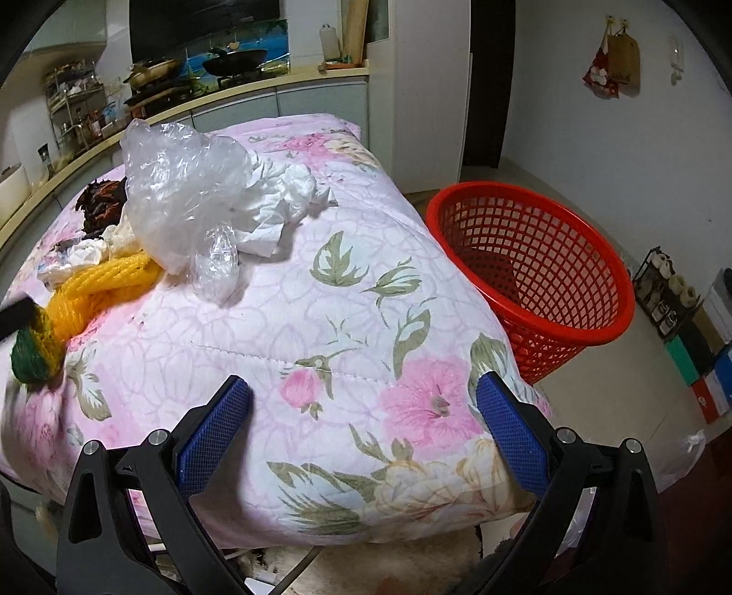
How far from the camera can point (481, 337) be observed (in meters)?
0.122

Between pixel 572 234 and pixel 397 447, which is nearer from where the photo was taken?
pixel 397 447

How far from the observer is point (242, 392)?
0.098 m

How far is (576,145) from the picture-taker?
1259mm

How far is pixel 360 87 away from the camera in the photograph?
932 millimetres

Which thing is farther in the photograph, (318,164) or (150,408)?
(318,164)

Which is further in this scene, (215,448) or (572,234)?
(572,234)

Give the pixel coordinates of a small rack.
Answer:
(669, 296)

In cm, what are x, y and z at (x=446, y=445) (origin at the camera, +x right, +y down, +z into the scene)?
(3.0, 5.1, 8.8)

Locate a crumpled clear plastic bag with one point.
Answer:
(179,192)

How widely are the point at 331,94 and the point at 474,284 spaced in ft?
3.805

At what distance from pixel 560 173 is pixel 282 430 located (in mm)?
2243

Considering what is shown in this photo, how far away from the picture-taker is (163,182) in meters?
0.113

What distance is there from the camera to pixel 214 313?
5.08 inches

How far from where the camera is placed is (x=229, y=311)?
130 mm

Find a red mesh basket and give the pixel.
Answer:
[540,275]

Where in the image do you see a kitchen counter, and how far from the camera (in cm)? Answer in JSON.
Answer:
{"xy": [228, 90], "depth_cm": 78.9}

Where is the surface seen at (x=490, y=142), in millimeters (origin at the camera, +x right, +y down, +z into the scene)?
(1048, -1304, 1889)

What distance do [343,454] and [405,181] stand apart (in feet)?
3.684

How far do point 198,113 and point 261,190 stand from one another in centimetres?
112.1

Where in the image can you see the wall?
(613, 64)

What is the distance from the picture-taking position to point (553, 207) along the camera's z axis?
0.250 meters
